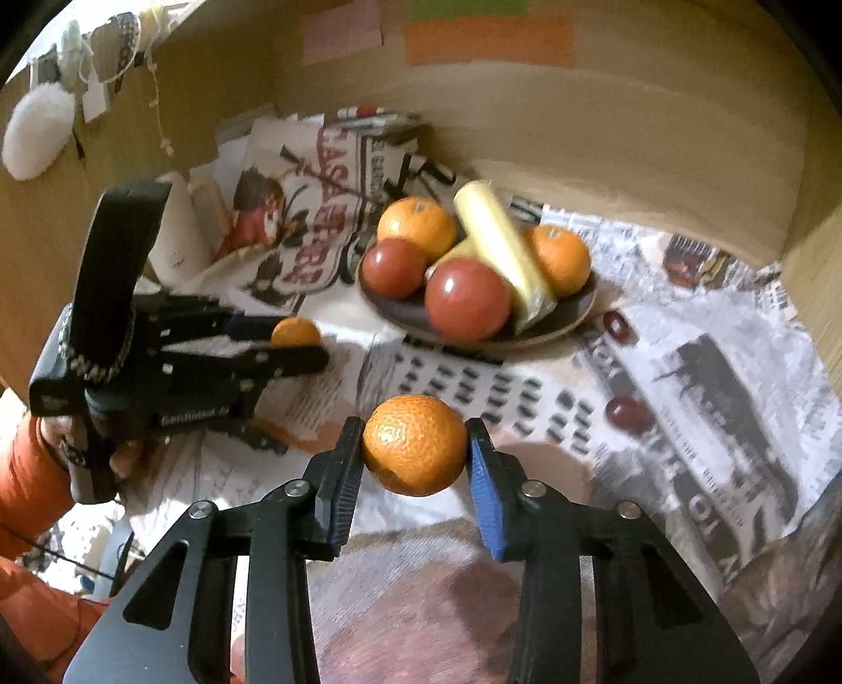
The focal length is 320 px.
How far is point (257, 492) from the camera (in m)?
0.140
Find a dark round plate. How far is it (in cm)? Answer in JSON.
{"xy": [408, 314], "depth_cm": 22.6}
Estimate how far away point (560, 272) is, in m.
0.205
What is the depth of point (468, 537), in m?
0.123
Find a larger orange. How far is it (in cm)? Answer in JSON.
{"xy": [413, 435], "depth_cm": 9.7}
